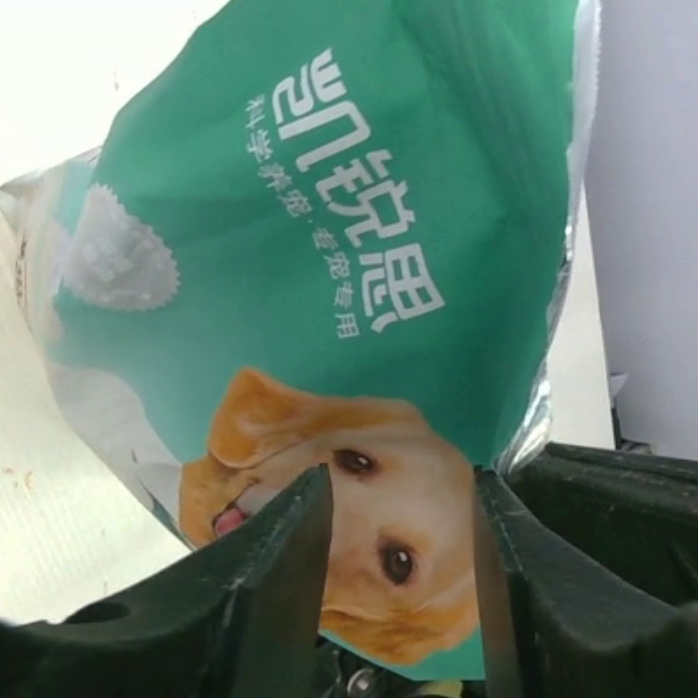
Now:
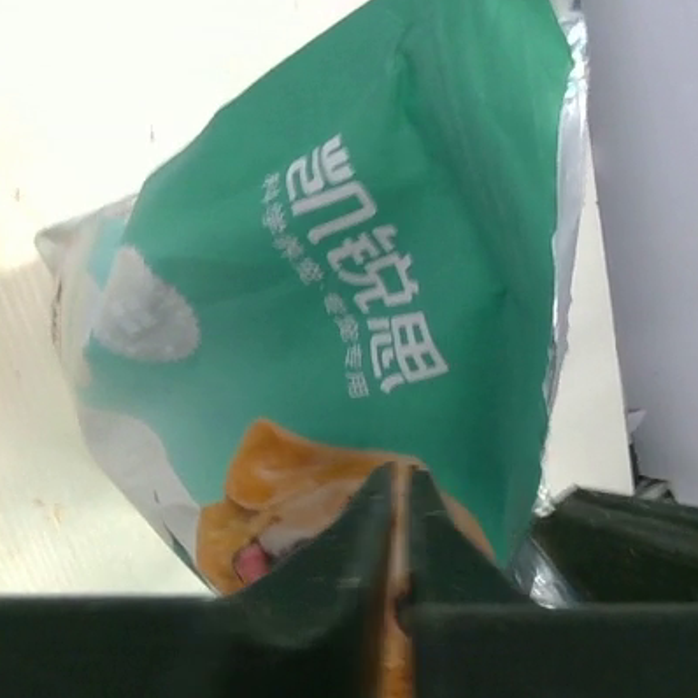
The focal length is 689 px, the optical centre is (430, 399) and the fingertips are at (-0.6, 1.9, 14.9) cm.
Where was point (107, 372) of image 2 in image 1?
[80, 325]
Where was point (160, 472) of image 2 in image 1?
[138, 430]
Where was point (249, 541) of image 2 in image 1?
[227, 504]
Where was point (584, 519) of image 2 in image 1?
[561, 476]
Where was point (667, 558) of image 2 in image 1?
[646, 512]
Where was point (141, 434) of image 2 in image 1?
[116, 390]
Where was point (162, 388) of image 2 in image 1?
[138, 340]
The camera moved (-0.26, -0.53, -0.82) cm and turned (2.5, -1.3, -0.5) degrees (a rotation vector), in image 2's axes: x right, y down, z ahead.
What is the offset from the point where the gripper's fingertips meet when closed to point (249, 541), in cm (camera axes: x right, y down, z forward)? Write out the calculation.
Same point in image 1: (227, 504)
Lens distortion: small
Corrected for the turn = (227, 504) rotated by (-2.5, 1.3, 0.5) degrees = (241, 532)
Shift in y = 532 - 541 = -9 px, too small to triangulate
Estimated depth ≈ 22.8 cm
Right of the camera = (x - centre x) * depth / focal length = (249 - 430) * 22.8 / 689 = -6.0 cm
Down from the camera = (y - centre y) * depth / focal length = (541 - 399) * 22.8 / 689 = 4.7 cm
From the fingertips = (right, down, depth) - fingertips = (-6.0, 4.7, 22.8) - (-0.6, 1.9, 14.9) = (-5.4, 2.8, 7.9) cm
Between the fingers? no
